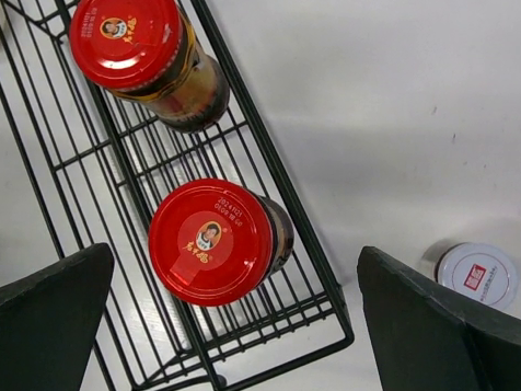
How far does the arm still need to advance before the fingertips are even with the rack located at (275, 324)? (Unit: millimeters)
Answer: Looks like 121 mm.
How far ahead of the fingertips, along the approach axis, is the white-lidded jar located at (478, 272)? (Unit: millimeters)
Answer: About 106 mm, forward only.
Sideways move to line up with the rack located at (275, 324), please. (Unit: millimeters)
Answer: 34 mm right, roughly.
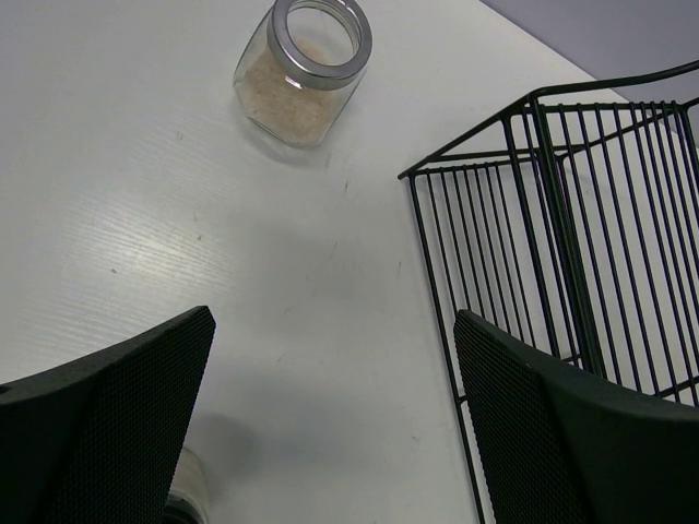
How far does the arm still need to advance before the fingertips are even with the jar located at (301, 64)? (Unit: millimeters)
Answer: Looks like 181 mm.
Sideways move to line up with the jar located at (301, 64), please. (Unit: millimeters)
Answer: 25 mm left, roughly.
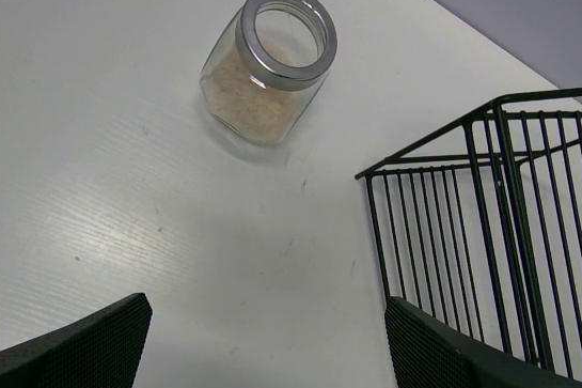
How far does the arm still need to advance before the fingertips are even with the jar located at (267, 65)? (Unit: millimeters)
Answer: Looks like 178 mm.
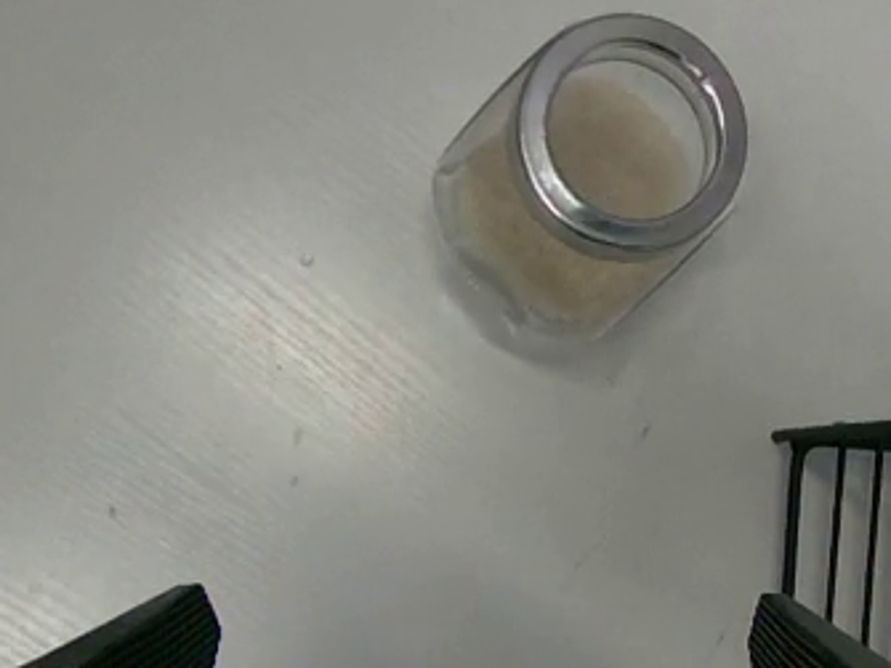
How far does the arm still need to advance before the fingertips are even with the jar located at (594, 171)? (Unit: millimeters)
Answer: Looks like 174 mm.
